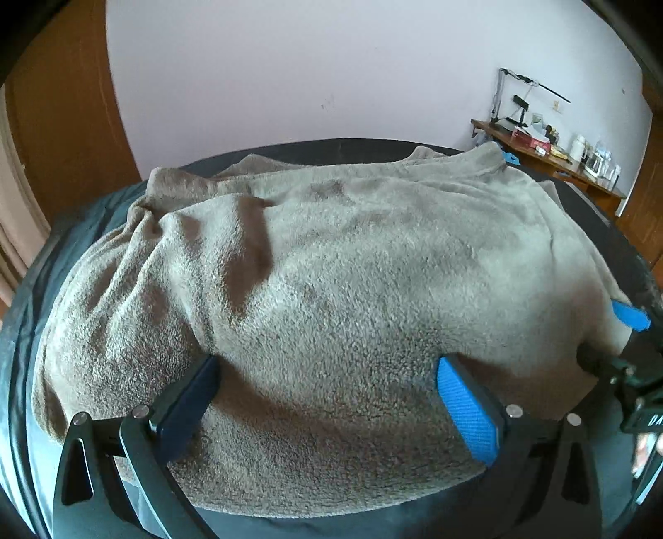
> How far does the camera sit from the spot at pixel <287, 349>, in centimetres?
9.4 cm
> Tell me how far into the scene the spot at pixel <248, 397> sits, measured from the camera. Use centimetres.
8.8 cm
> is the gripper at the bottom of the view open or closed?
the gripper is open.
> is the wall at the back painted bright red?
no, it's a pale whitish colour.
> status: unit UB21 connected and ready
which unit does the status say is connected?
unit UB21
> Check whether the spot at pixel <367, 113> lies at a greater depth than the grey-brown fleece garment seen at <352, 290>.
yes
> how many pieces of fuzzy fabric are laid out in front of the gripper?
there is one.
